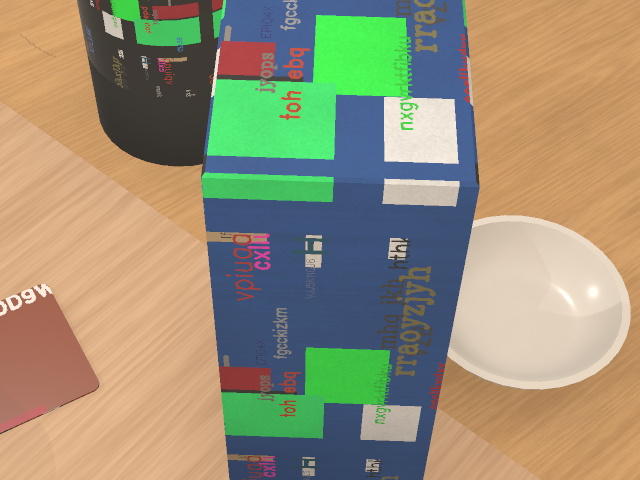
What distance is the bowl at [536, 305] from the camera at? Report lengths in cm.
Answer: 43.1
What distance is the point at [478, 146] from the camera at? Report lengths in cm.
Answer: 48.8
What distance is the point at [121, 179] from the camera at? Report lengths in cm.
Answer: 47.2
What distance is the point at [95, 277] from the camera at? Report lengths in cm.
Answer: 44.0
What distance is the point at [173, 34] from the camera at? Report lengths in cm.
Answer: 42.1
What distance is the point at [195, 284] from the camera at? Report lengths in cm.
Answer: 43.9
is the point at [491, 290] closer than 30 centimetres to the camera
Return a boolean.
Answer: False
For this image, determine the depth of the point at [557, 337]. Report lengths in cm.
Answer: 42.2
